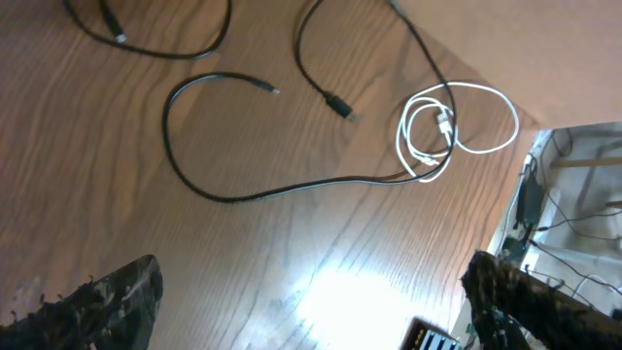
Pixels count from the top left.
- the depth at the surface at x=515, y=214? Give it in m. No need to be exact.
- I'd estimate 1.54 m.
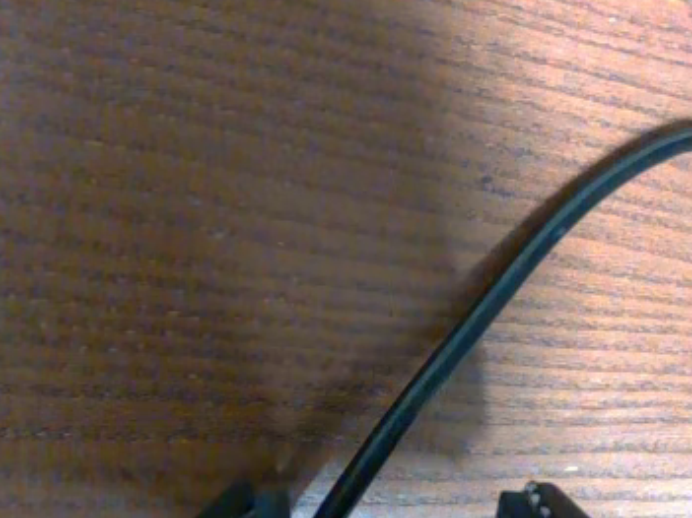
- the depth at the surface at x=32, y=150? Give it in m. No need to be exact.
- I'd estimate 0.09 m.
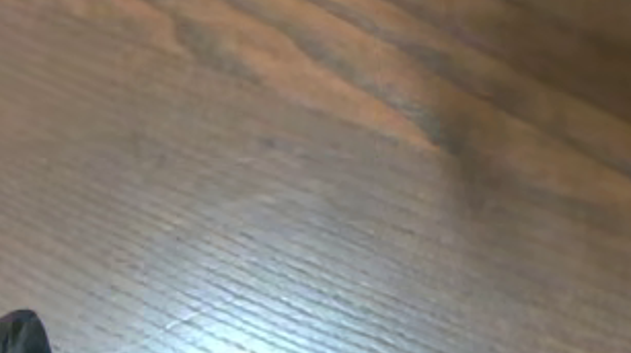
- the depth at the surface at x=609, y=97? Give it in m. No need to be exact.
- I'd estimate 0.20 m.
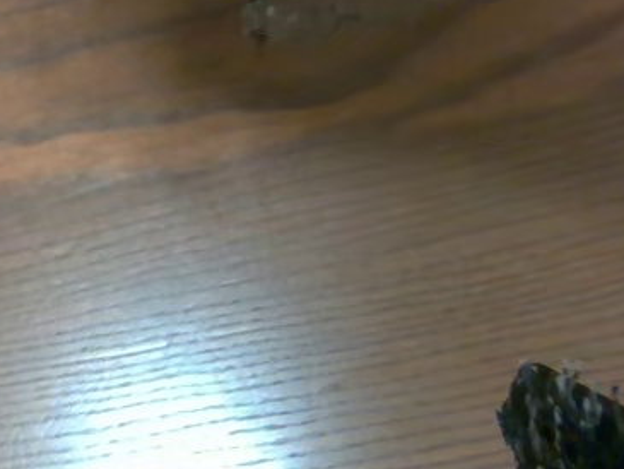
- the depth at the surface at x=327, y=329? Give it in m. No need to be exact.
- I'd estimate 0.19 m.
